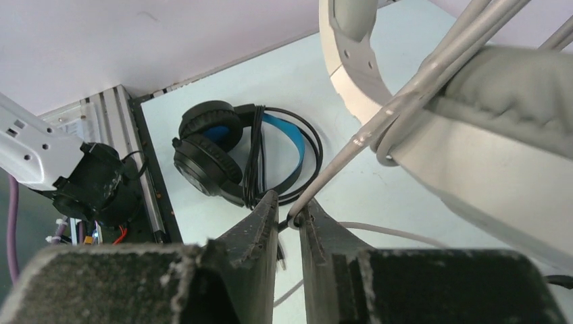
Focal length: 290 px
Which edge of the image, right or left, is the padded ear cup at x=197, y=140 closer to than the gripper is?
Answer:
left
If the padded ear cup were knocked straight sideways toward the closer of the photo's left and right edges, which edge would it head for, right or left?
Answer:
left
